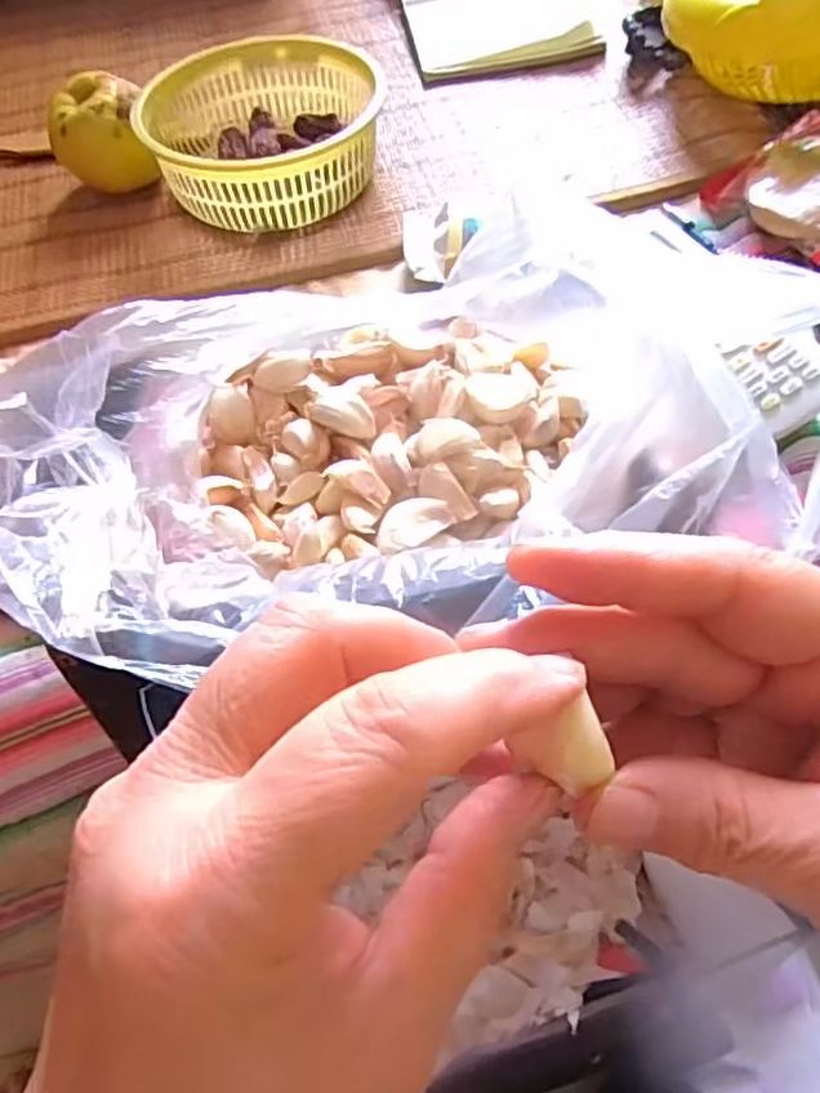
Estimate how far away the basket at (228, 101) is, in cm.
49.6
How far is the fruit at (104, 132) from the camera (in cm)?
49.0
